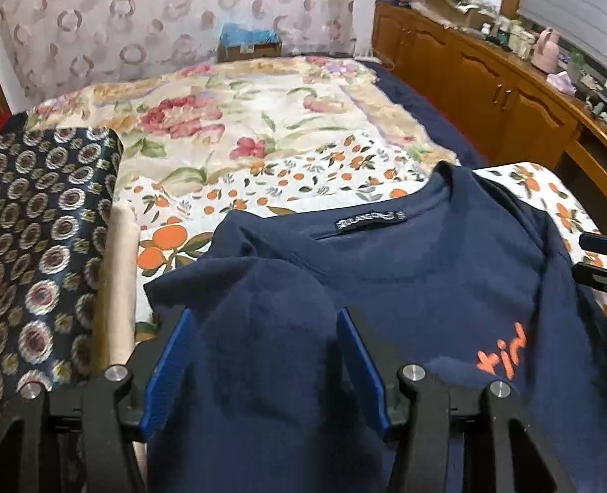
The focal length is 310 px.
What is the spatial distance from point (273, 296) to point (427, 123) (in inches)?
37.38

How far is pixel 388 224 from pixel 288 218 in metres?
0.08

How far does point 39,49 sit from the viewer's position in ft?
3.24

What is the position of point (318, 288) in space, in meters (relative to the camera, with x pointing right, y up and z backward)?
(0.007, -0.020, -0.150)

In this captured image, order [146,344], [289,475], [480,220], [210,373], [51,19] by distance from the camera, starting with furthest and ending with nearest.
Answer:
1. [51,19]
2. [480,220]
3. [210,373]
4. [289,475]
5. [146,344]

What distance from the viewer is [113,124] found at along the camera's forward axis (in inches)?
30.44

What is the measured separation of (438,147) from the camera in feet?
2.62

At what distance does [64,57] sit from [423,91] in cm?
210.0

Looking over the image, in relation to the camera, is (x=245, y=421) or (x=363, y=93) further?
(x=363, y=93)

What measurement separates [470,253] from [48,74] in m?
2.09

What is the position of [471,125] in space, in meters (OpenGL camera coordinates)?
(0.862, 0.586, -1.310)

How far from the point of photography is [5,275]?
94 mm

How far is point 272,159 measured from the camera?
0.69m

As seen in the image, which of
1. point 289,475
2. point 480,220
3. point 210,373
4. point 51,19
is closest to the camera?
point 289,475

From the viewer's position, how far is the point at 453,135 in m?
0.86

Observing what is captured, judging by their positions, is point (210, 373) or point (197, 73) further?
point (197, 73)

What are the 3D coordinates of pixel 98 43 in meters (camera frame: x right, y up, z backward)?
(-1.108, 1.134, -1.162)

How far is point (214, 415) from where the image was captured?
12.0cm

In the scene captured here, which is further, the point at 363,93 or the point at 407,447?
the point at 363,93

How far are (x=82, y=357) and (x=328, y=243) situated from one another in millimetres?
164

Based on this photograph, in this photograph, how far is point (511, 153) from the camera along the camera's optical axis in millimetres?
1133

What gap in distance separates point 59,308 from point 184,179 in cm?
58.5

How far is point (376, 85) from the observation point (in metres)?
1.04
